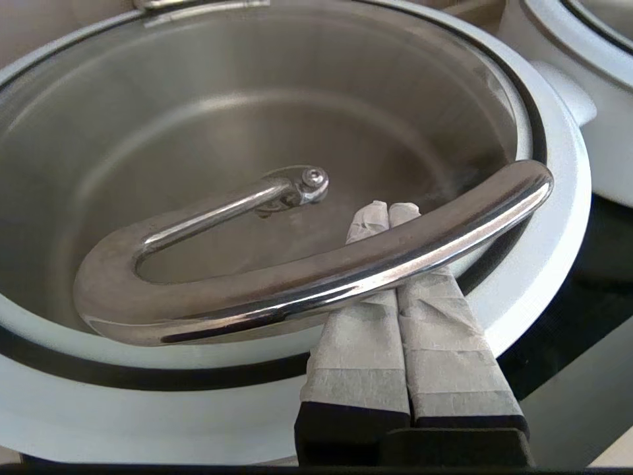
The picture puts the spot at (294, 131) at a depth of 35.2 centimetres.
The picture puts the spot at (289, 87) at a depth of 35.8 centimetres.
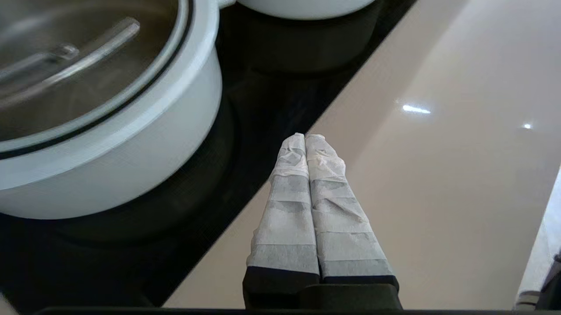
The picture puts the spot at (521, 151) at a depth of 35.1 centimetres.
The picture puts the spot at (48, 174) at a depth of 19.7 centimetres.
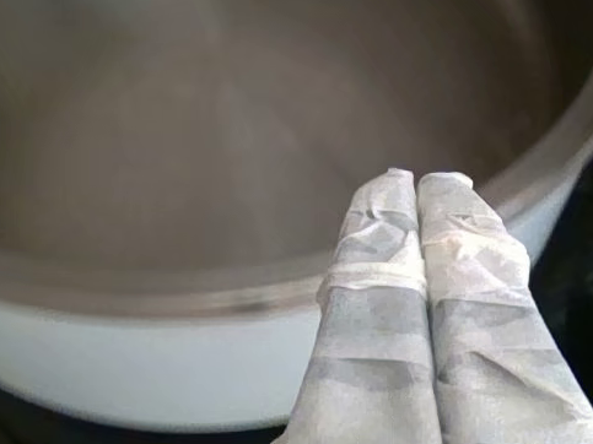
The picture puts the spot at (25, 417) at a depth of 30.8 centimetres.
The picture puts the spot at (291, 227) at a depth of 33.2 centimetres.
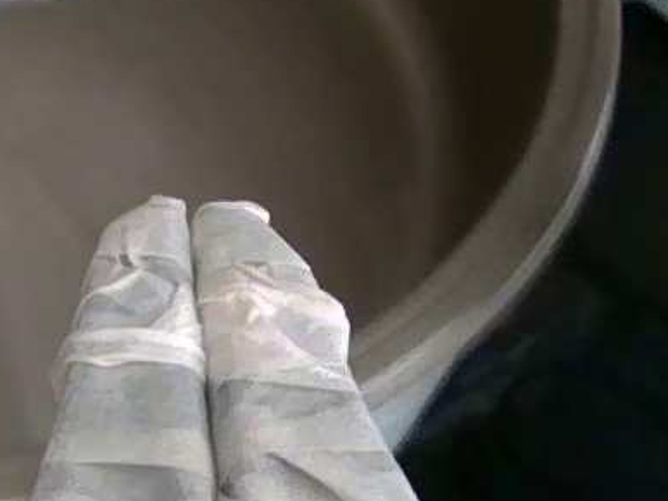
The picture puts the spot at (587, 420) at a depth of 35.3 centimetres.
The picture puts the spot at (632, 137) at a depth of 42.7 centimetres.
